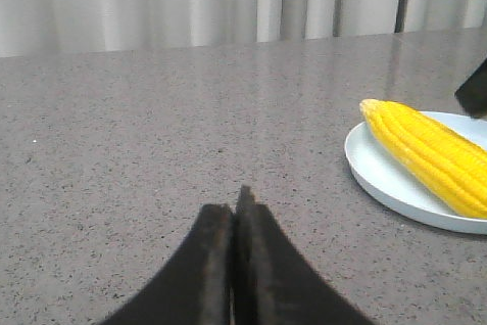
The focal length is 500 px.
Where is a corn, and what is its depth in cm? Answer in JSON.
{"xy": [479, 186], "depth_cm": 37.5}
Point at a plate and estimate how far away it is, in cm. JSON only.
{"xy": [380, 174], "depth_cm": 44.4}
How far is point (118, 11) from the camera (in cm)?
75.4
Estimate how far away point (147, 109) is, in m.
0.579
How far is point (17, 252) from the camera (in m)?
0.362
